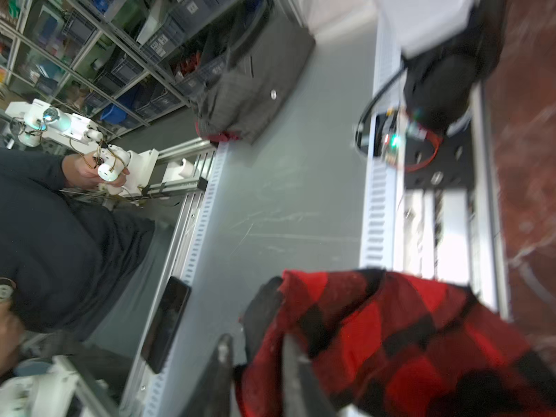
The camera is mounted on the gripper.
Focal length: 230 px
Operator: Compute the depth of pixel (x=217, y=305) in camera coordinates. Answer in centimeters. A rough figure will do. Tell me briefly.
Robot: From the lens, pixel (x=217, y=305) is about 42 cm away.
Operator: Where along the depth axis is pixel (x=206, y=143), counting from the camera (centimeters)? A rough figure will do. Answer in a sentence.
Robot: From the viewpoint of this photo, pixel (x=206, y=143) is 62 cm away.
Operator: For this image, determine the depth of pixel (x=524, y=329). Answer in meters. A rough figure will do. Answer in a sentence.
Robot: From where the picture was taken, pixel (x=524, y=329) is about 0.23 m away.
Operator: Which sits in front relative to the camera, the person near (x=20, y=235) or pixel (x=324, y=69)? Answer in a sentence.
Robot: Between pixel (x=324, y=69) and the person near (x=20, y=235), the nearer to the camera turns out to be pixel (x=324, y=69).
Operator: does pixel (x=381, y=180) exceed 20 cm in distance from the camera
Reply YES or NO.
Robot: YES
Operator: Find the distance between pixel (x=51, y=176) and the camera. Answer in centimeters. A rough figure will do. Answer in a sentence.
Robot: The estimated depth of pixel (x=51, y=176) from the camera is 66 cm.
